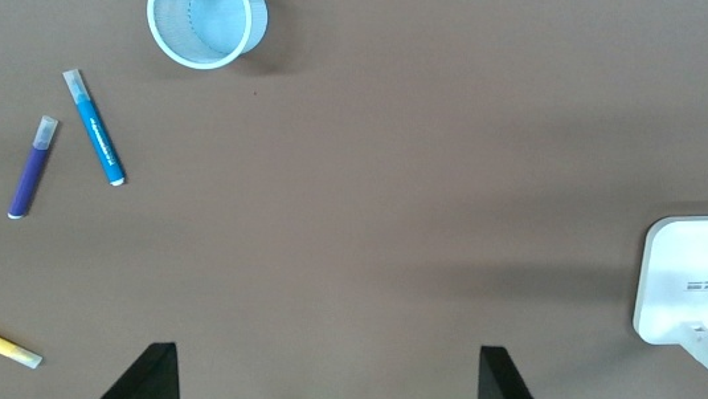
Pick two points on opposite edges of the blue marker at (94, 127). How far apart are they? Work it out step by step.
Actual size: about 13.3 cm
Endpoints: (69, 70), (119, 184)
Size in pixels = sqrt((119 - 69)^2 + (184 - 70)^2) = 124 px
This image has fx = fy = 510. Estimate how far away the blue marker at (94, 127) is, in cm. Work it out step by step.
Depth = focal length * actual size / size in pixels = 510 * 13.3 / 124 = 54.7 cm
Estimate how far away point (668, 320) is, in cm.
62.0
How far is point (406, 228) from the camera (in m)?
0.605
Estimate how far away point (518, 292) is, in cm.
63.1
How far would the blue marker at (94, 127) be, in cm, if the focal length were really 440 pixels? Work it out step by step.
Depth = focal length * actual size / size in pixels = 440 * 13.3 / 124 = 47.2 cm
